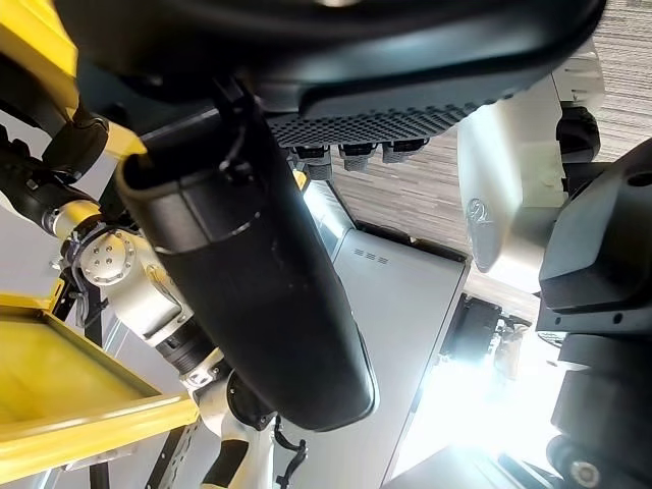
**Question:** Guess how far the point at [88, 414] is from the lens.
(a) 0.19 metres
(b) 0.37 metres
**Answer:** (b)

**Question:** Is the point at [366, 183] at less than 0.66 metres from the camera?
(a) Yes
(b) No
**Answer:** (b)

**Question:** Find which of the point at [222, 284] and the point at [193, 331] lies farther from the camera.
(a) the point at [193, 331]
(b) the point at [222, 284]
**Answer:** (a)

